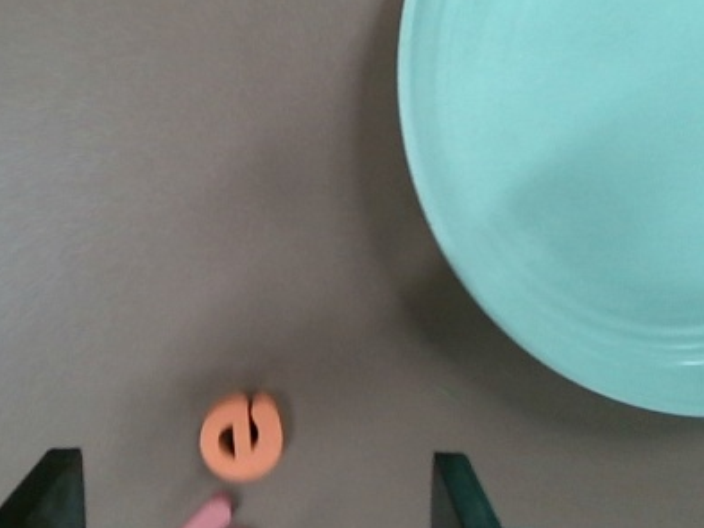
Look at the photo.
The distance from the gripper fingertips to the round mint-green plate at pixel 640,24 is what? 175 millimeters
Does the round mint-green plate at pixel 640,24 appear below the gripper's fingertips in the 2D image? no
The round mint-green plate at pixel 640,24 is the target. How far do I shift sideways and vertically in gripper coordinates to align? right: 114 millimeters, up: 116 millimeters
